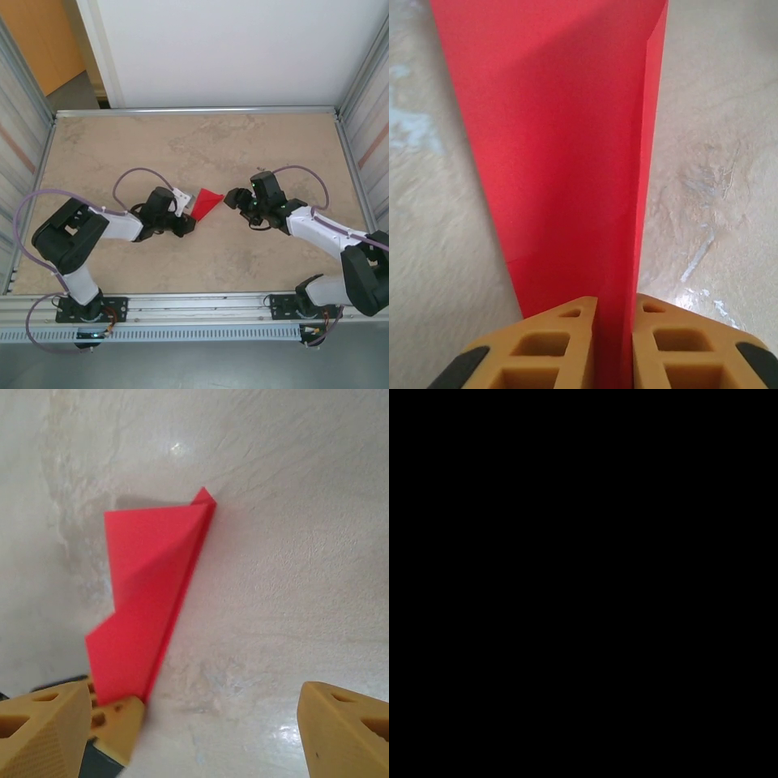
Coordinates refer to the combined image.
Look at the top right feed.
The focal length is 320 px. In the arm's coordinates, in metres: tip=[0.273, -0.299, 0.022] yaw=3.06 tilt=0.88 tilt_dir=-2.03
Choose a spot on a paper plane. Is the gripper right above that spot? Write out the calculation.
Paper plane: at (561, 121)
Where the gripper would land: (609, 307)
Error right in the image ≈ -0.020 m
Error up in the image ≈ 0.056 m
Image right, in the arm's axes = (cos(yaw), sin(yaw)) = (cos(3.06), sin(3.06)) = (-0.997, 0.082)
Image up, in the arm's axes = (-sin(yaw), cos(yaw)) = (-0.082, -0.997)
Move = error right × image right + error up × image up = -0.020 × (-0.997, 0.082) + 0.056 × (-0.082, -0.997) = (0.015, -0.057) m
New position = tip + move = (0.273, -0.299) + (0.015, -0.057) = (0.288, -0.356) m
Distance to move = √(0.015² + (-0.057)²) = 0.059 m
Lined up (within 0.02 m)? 0.059 ≥ 0.02, so no
